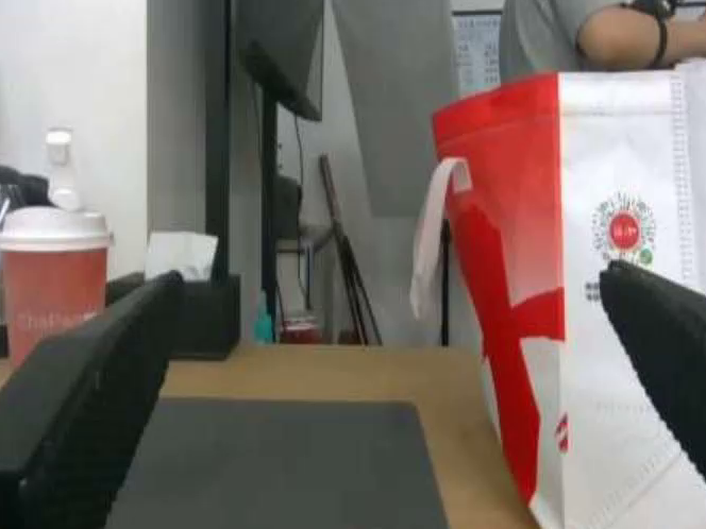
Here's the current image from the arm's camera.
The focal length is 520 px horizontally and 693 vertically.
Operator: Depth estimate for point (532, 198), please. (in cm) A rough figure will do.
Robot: 42cm
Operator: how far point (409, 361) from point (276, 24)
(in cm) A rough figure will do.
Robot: 58cm
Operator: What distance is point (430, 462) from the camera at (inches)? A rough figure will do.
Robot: 22in
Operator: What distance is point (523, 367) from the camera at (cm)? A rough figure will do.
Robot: 43cm
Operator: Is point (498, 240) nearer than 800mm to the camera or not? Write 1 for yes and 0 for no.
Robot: 1
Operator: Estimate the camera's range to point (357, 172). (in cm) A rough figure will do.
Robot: 330cm
